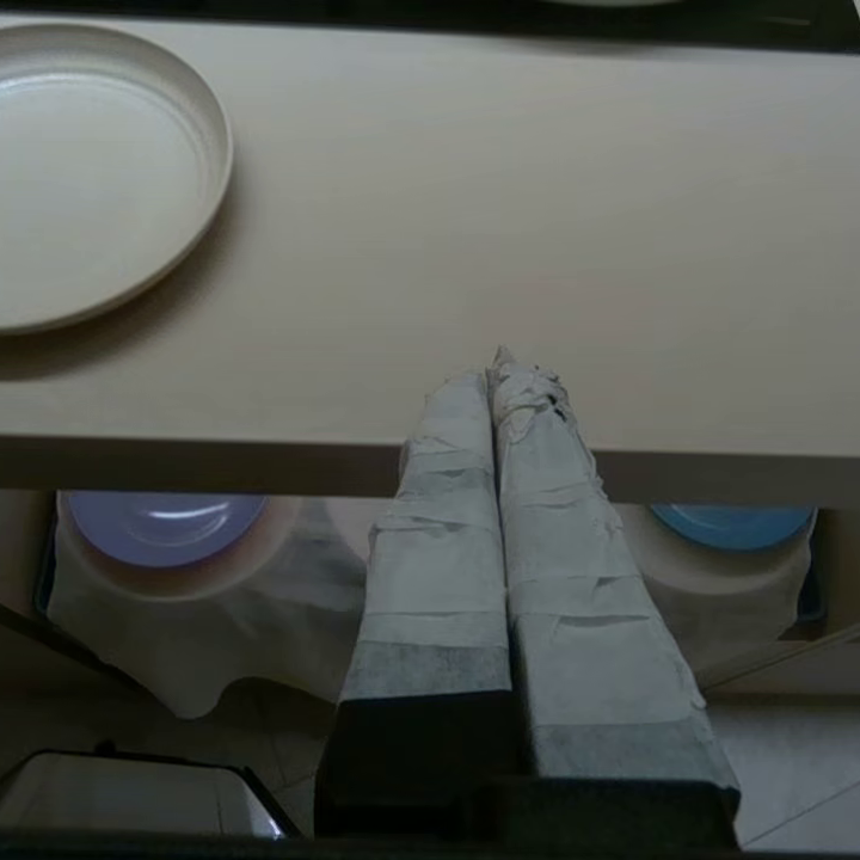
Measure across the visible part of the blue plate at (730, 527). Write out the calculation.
True size ≈ 12.5 cm
Opposite edges: (668, 526), (799, 530)
Size in pixels = sqrt((799 - 668)^2 + (530 - 526)^2) = 131 px
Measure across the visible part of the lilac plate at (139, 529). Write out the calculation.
True size ≈ 15.4 cm
Opposite edges: (79, 528), (245, 532)
Size in pixels = sqrt((245 - 79)^2 + (532 - 528)^2) = 166 px
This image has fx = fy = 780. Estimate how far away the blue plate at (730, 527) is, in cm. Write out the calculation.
Depth = focal length * true size / size in pixels = 780 * 12.5 / 131 = 74.4 cm
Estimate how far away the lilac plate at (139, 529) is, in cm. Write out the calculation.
Depth = focal length * true size / size in pixels = 780 * 15.4 / 166 = 72.4 cm
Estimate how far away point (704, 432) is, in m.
0.350
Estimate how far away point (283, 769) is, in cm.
109.9
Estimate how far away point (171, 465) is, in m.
0.355
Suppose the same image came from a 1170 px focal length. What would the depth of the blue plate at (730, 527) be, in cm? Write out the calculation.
Depth = focal length * true size / size in pixels = 1170 * 12.5 / 131 = 111.6 cm
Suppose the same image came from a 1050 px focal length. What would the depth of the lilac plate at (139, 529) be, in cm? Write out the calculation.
Depth = focal length * true size / size in pixels = 1050 * 15.4 / 166 = 97.4 cm
